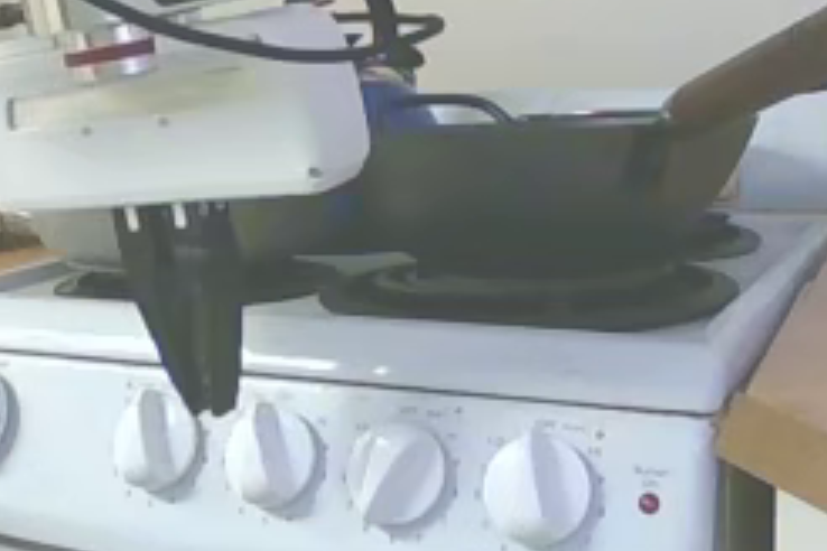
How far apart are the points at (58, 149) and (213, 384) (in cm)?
12.5
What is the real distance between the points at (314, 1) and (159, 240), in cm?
12.8
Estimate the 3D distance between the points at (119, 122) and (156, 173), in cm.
2.8
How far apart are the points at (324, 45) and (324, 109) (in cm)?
2.7
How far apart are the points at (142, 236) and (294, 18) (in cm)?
13.0
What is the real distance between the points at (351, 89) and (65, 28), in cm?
11.8
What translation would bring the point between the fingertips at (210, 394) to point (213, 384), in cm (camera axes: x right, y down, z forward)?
0.2, -0.6, -1.3
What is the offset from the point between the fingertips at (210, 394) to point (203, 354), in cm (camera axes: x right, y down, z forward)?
-0.2, -2.1, -1.9
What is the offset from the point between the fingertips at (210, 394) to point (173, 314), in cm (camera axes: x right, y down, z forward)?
-1.5, -3.8, -1.4
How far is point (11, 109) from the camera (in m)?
0.609
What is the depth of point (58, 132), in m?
0.592
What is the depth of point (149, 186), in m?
0.569
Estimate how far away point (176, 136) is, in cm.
55.4
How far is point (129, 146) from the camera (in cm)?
57.0
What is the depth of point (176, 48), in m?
0.533
